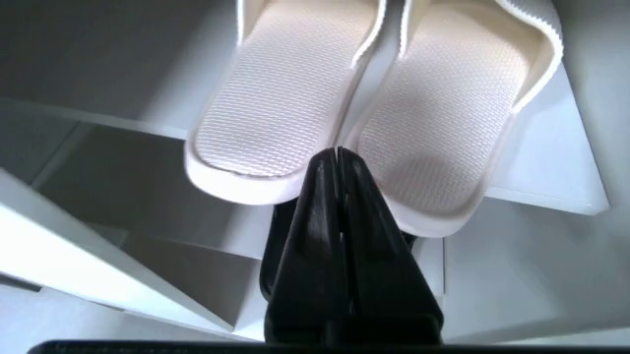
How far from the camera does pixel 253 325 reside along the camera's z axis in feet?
1.890
